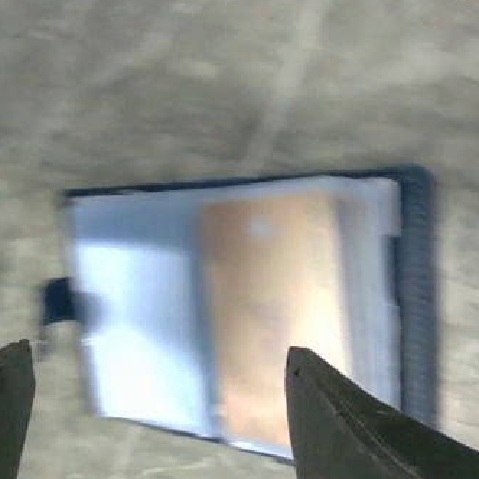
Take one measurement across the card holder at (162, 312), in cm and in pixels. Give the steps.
Physical size: about 9.9 cm
Opposite edges: (230, 180), (249, 449)
Size in pixels = sqrt((249 - 230)^2 + (449 - 180)^2) = 270 px
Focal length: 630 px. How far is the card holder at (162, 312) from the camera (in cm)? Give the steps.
Depth = focal length * physical size / size in pixels = 630 * 9.9 / 270 = 23.1 cm
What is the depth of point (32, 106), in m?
0.30
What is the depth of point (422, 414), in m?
0.20
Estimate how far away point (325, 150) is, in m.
0.21
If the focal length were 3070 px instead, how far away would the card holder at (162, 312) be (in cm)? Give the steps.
Depth = focal length * physical size / size in pixels = 3070 * 9.9 / 270 = 112.6 cm
